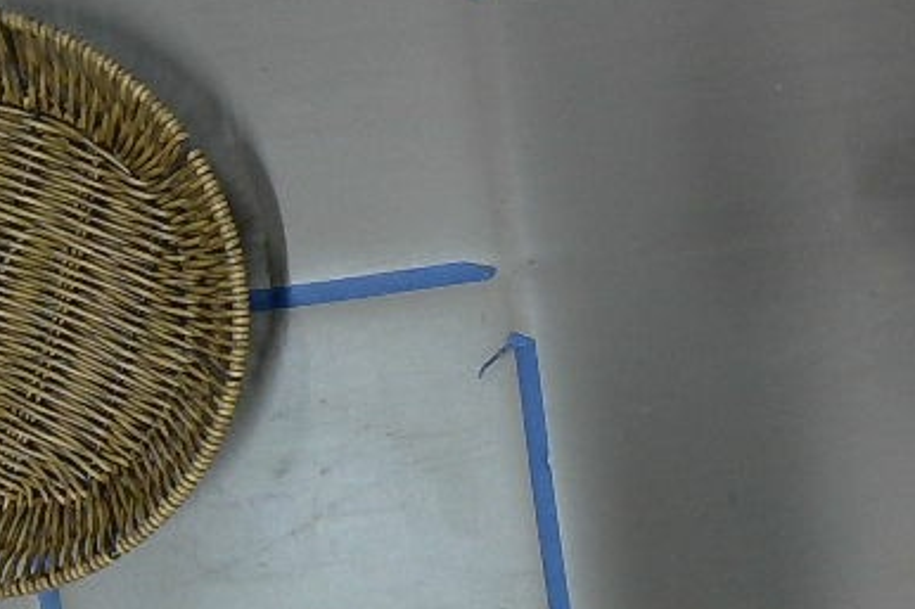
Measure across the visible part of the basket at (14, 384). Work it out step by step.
Physical size ≈ 24.2 cm
Edge pixels: (14, 15), (14, 593)
Size in the image = 593 - 15 = 578 px
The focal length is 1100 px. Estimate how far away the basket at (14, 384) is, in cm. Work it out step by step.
Distance = focal length × physical size / size in the image = 1100 × 24.2 / 578 = 46.1 cm
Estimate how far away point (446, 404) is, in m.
0.502
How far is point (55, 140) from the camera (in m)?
0.482
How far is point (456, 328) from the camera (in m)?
0.498
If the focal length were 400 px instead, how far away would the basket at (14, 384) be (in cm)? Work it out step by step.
Distance = focal length × physical size / size in the image = 400 × 24.2 / 578 = 16.7 cm
